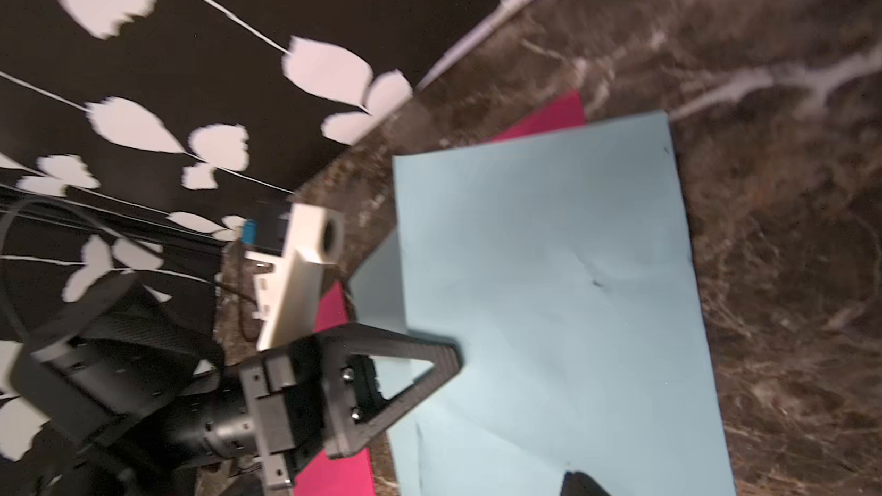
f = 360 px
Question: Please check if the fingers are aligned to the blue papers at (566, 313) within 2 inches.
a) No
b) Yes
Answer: a) No

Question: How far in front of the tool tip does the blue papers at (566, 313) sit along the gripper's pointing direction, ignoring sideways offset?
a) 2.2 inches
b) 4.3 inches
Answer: b) 4.3 inches

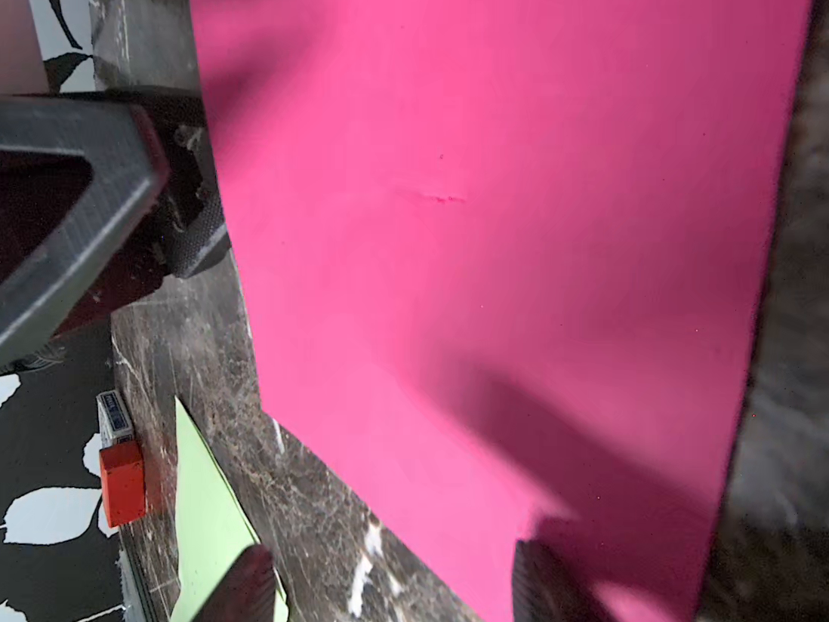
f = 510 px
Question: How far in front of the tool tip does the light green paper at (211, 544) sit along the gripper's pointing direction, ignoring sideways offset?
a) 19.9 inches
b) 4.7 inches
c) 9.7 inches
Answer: b) 4.7 inches

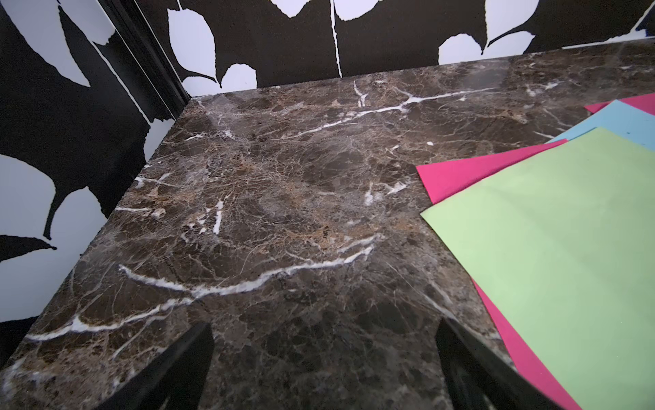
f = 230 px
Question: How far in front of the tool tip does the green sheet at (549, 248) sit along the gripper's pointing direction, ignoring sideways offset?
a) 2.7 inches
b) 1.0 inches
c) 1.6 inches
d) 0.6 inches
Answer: a) 2.7 inches

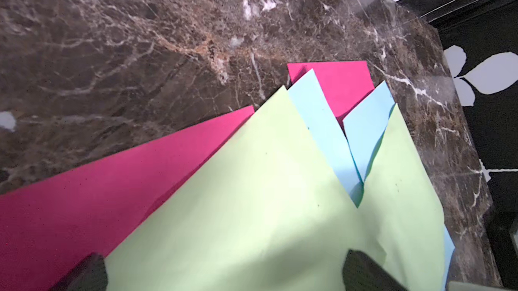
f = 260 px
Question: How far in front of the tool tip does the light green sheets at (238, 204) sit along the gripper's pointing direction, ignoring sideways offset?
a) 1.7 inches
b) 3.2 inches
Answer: a) 1.7 inches

